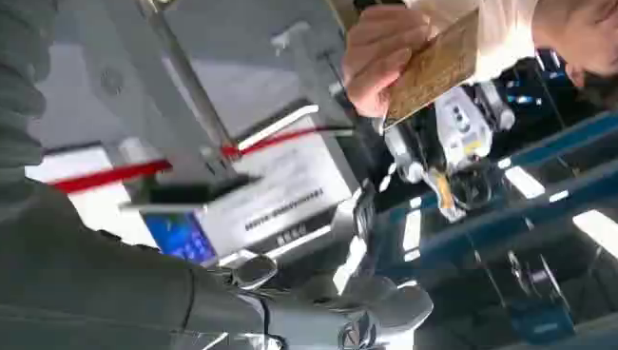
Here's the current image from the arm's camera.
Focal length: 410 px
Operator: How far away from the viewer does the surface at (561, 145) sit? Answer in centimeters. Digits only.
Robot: 518.7
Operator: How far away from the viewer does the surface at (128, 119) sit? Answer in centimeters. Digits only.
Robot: 143.4
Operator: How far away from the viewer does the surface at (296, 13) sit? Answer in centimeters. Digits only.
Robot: 322.7
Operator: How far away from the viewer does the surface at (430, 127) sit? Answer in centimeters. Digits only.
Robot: 199.7
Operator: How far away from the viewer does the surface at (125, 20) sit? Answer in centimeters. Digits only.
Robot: 144.6
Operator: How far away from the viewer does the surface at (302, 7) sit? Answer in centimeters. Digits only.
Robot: 314.6
